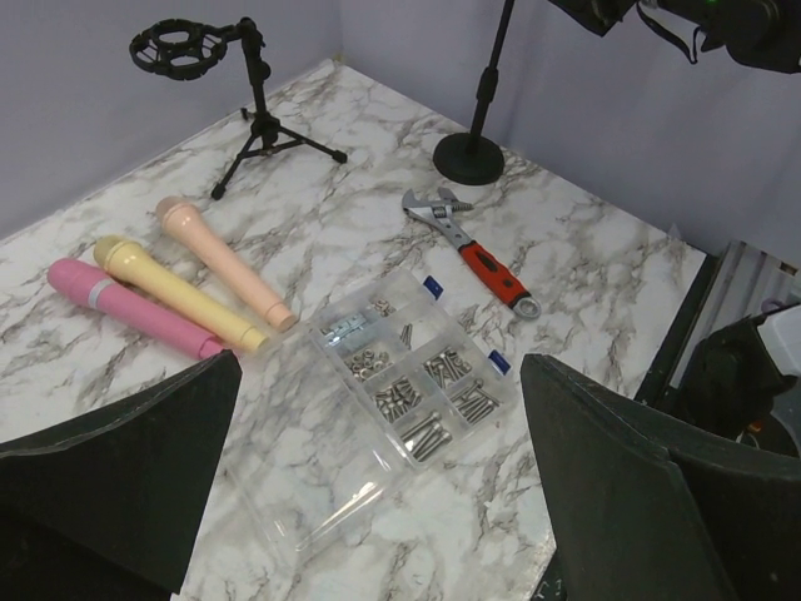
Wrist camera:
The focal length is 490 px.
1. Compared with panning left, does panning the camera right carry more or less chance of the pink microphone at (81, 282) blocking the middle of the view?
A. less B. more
A.
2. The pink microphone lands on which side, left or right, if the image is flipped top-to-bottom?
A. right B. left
B.
